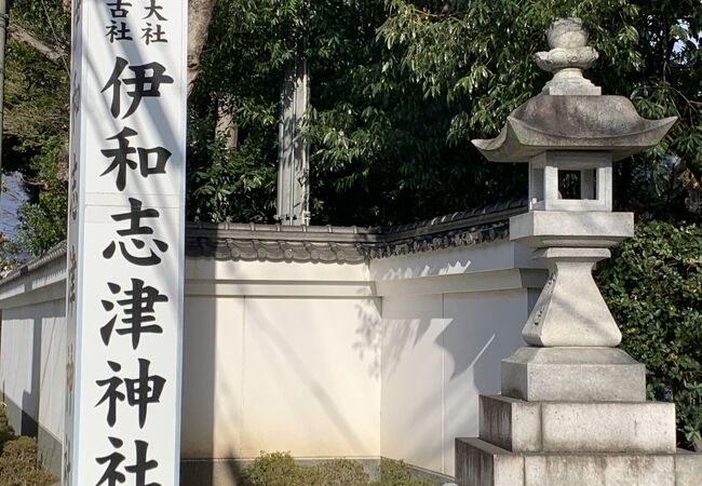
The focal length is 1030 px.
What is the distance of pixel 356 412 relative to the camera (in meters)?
11.9

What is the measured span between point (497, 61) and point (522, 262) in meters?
2.12

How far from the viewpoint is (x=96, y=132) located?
7281mm

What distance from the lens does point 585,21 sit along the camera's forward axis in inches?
328

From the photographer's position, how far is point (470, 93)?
32.4 ft

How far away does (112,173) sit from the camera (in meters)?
7.28

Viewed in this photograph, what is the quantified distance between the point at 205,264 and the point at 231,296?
1.72ft

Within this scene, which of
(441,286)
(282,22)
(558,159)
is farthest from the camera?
(282,22)

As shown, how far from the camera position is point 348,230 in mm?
11781

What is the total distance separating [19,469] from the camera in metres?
12.8

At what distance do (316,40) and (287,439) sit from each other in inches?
216

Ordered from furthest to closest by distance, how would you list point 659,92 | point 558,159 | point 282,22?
point 282,22 > point 659,92 > point 558,159

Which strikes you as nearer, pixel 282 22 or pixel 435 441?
pixel 435 441

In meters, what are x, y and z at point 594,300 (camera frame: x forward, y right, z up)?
(6.79, 1.61, -0.38)

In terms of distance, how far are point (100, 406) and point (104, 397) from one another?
2.5 inches

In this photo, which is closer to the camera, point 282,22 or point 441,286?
point 441,286

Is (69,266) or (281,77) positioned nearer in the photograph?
(69,266)

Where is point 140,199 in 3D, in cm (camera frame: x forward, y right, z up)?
(730, -149, 31)

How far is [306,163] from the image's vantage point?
553 inches

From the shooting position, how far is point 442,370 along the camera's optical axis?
10.3 meters

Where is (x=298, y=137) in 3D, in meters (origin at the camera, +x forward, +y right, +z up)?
(13.82, -0.71, 1.42)

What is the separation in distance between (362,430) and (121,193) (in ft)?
18.1

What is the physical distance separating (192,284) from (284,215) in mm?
2865
